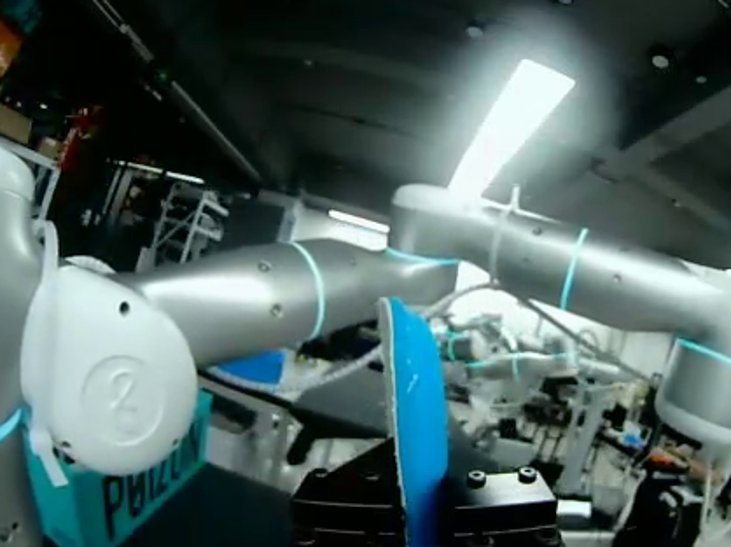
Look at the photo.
(1) what's the real distance pixel x=336, y=98 to pixel x=181, y=463
In feet, please. Reply in plain English.
Solution: approx 11.4 ft
(2) Tell me how far into the scene pixel x=336, y=98 sits, measured from the camera. In feet, please. Reply in plain English.
Solution: Maybe 11.1 ft.
(3) Tell me if pixel x=181, y=463 is farther away than pixel x=495, y=158. (Y/N)
Solution: N.
(4) Is pixel x=203, y=74 located more distant from the camera compared to pixel x=716, y=205? (Y/N)
Solution: Y.
